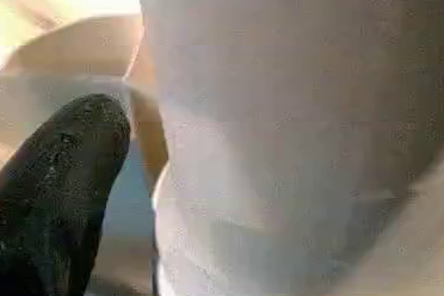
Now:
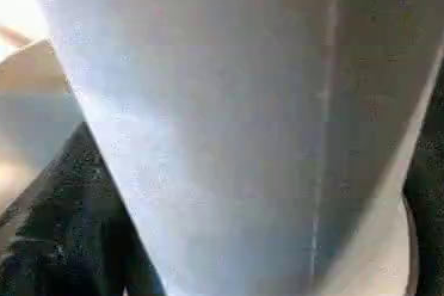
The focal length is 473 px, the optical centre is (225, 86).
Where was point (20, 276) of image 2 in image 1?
on the gripper
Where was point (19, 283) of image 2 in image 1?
on the gripper
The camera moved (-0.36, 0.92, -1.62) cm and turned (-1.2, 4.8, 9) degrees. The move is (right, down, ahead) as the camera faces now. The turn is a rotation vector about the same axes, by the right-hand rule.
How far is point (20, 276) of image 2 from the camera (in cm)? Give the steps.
Same point in image 1: it moves with the camera, so can't triangulate
Estimated depth ≈ 6.5 cm
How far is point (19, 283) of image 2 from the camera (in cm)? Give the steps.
Same point in image 1: it moves with the camera, so can't triangulate
Estimated depth ≈ 6.5 cm
